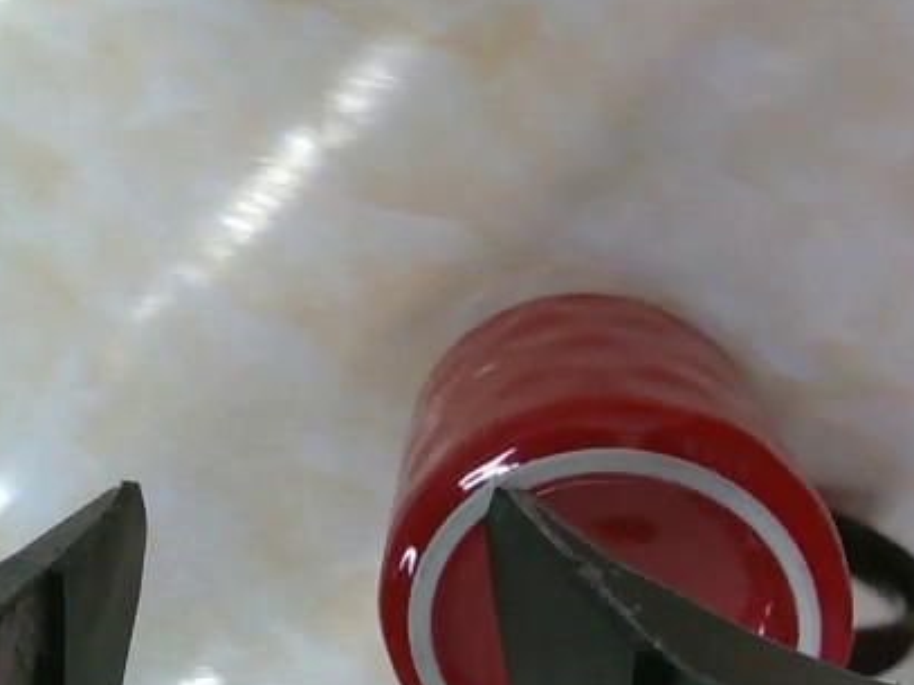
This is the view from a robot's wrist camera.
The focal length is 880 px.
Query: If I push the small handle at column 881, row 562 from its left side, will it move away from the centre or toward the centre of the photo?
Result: Away from the centre
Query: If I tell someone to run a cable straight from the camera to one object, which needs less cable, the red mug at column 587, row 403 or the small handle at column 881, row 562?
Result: The red mug
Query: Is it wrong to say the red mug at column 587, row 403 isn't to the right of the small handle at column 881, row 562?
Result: No
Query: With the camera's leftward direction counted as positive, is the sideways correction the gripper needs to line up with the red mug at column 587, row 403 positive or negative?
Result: Negative
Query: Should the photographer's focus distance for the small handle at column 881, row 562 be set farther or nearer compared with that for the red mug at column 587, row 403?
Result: Farther
